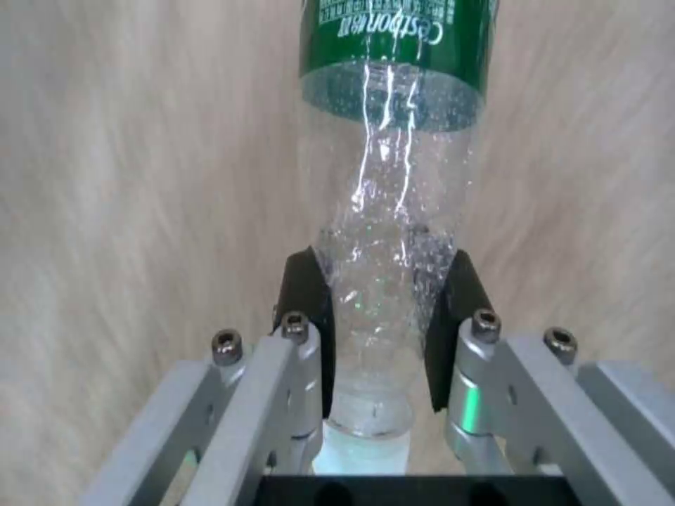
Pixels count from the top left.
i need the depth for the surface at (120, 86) 27.3 centimeters
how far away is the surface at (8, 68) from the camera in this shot 27.8 centimeters
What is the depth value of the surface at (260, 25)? 28.1 centimeters
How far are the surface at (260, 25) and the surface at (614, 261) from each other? 30.1 centimeters
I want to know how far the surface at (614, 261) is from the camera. 24.3 centimeters
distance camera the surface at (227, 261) 24.6 centimeters
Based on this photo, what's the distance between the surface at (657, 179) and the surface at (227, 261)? 31.9 centimeters
